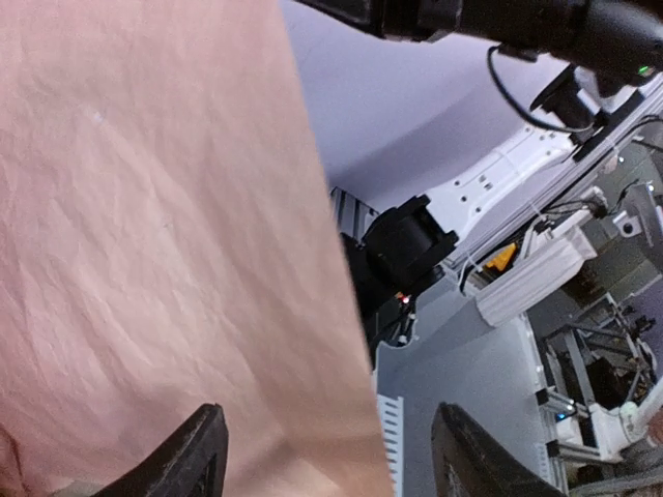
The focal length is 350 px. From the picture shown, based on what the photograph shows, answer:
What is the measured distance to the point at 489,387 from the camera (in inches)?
19.21

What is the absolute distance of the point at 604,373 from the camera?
7.371 ft

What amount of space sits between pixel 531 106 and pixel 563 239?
0.278 meters

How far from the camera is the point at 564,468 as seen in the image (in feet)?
1.507

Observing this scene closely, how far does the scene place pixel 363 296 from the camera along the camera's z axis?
0.390m

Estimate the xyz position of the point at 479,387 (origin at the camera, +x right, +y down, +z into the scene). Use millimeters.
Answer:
(229, 218, 472)

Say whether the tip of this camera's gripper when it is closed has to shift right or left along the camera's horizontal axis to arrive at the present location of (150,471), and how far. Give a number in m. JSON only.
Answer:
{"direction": "left", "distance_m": 0.037}

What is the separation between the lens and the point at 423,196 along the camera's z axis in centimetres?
33.3

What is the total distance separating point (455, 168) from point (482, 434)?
0.536 metres

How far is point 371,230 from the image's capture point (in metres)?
0.355

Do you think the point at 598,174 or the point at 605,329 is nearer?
the point at 598,174

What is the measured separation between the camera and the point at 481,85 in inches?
17.71

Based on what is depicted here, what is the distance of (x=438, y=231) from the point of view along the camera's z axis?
330 mm

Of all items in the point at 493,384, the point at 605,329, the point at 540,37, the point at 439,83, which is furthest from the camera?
the point at 605,329

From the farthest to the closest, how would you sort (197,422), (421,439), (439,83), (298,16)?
(439,83) → (298,16) → (421,439) → (197,422)

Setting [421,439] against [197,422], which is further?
[421,439]

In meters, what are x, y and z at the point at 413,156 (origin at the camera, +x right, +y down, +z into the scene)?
(0.136, -0.139, 0.540)

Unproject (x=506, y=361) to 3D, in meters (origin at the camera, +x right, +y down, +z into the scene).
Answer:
(0.325, 0.216, 0.566)

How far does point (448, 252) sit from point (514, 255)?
0.511 metres

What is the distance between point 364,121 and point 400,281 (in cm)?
27.7

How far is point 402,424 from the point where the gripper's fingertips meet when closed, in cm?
30.6

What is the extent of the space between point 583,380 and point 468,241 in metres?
2.822

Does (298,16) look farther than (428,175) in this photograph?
No

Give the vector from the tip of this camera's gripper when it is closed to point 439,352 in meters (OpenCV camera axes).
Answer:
(0.158, 0.102, 0.375)

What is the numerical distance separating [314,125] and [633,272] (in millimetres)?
4372

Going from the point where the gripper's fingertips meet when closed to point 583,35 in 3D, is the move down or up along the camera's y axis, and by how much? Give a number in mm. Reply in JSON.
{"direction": "up", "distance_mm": 136}

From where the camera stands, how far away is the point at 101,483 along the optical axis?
0.513ft
